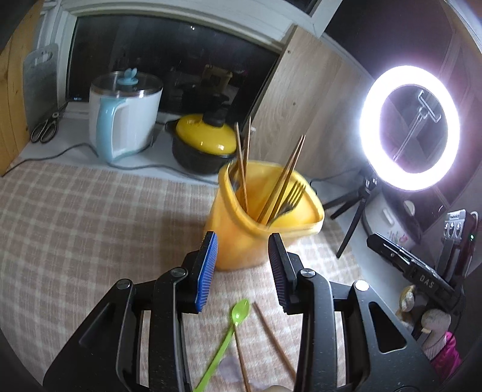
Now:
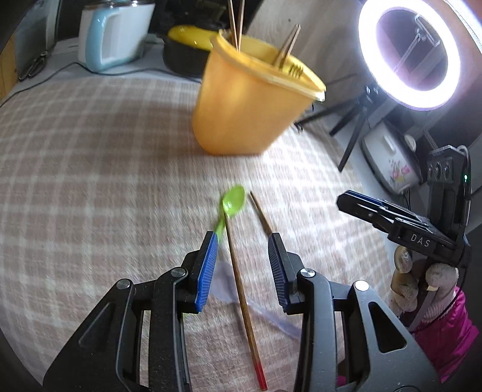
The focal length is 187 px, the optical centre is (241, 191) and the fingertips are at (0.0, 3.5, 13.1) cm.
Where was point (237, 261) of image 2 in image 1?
[242, 355]
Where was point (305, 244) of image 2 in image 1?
[299, 335]
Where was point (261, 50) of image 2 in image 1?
[264, 171]
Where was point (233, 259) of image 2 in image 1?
[239, 354]
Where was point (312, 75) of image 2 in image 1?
[313, 196]
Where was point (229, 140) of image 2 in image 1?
[237, 256]
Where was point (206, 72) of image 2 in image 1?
[215, 205]
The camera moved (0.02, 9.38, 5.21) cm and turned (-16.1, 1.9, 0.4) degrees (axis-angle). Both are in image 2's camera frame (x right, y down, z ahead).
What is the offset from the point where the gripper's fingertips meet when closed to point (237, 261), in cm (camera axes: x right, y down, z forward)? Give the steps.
Match in image 1: (242, 355)
Lens distortion: too large to triangulate
Depth by eye ≈ 19.2 cm
Right of the camera ≈ -0.4 cm
Down from the camera ≈ 7.6 cm
From the fingertips = (right, down, depth) - fingertips = (-0.4, 7.6, 19.2) - (0.0, 3.5, 13.1) = (-0.4, 4.1, 6.1) cm
Would the fingertips close on that exact spot? no
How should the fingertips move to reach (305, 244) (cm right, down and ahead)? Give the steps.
Match in image 1: (299, 335)
Lens distortion: too large to triangulate
Depth by eye ≈ 24.4 cm
Right of the camera ≈ 9.0 cm
Down from the camera ≈ 7.4 cm
From the fingertips = (right, down, depth) - fingertips = (9.0, 7.4, 24.4) - (0.0, 3.5, 13.1) = (9.0, 3.9, 11.3) cm
Would the fingertips close on that exact spot? no
